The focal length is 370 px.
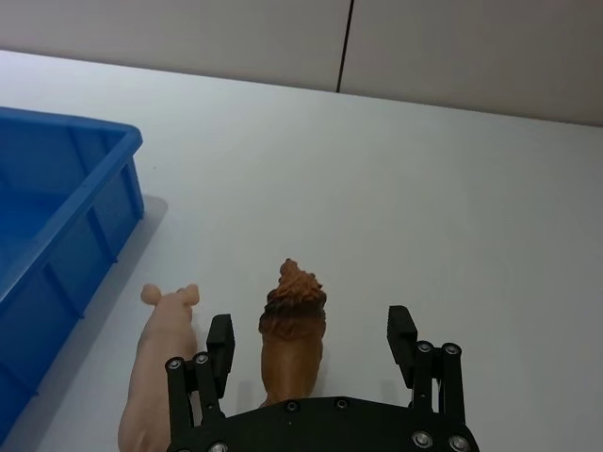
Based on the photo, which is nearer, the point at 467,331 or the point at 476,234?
the point at 467,331

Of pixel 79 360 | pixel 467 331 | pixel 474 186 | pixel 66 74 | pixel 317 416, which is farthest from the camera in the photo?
pixel 66 74

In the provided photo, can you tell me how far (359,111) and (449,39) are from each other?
14.1 centimetres

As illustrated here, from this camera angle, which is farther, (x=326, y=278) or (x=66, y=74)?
(x=66, y=74)

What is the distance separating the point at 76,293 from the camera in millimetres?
224

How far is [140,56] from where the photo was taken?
20.13 inches

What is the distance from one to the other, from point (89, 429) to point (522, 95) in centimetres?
58.5

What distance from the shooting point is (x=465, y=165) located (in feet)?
1.334

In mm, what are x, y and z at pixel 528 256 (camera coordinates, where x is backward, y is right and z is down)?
(-311, 193, 26)

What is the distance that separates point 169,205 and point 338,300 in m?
0.165

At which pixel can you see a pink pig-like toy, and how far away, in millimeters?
(165, 344), 181 millimeters

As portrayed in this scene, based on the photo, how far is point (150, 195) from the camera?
32.4 cm

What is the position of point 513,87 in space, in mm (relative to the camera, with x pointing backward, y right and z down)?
(-492, 286, -187)

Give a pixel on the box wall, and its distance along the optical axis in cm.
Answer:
(71, 201), 20.8 cm

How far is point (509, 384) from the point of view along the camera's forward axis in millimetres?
227

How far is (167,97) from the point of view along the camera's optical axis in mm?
456

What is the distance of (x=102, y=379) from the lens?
20.7 centimetres

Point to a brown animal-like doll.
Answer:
(293, 330)

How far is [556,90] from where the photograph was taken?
0.489 meters

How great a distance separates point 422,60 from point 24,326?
498 millimetres
